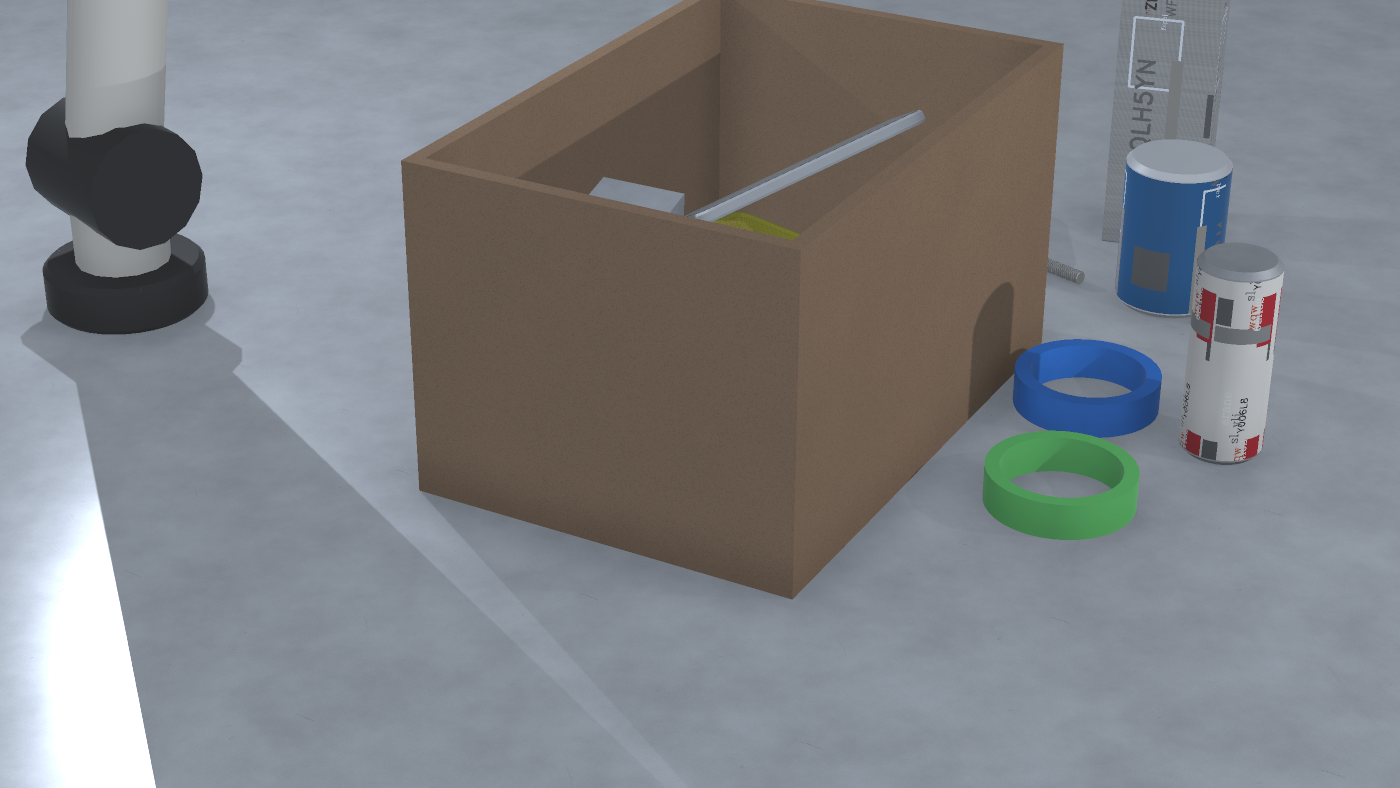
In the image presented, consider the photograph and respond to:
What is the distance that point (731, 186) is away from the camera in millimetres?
1792

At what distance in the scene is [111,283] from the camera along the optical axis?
1733mm

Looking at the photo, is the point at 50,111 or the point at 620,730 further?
the point at 50,111

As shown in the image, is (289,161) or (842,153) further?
(289,161)

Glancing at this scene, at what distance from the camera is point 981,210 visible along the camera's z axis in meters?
1.564

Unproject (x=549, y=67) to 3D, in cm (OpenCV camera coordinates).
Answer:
(-13.5, -29.2, 222.7)

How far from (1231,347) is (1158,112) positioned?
1.132ft

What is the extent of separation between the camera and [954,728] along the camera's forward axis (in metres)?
1.322

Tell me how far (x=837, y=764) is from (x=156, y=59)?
732 millimetres

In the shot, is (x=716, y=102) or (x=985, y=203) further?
(x=716, y=102)

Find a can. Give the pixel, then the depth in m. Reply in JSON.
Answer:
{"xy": [1169, 222], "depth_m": 1.733}

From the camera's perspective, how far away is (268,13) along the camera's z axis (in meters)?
2.356

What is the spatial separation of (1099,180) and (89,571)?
90.8 cm

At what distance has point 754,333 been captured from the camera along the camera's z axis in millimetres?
1371

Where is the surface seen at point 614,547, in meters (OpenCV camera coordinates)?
(-0.051, 0.092, 1.486)

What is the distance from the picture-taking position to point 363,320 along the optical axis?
176.2 cm

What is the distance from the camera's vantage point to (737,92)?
1.757 m

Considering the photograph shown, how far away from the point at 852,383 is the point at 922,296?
9.7cm
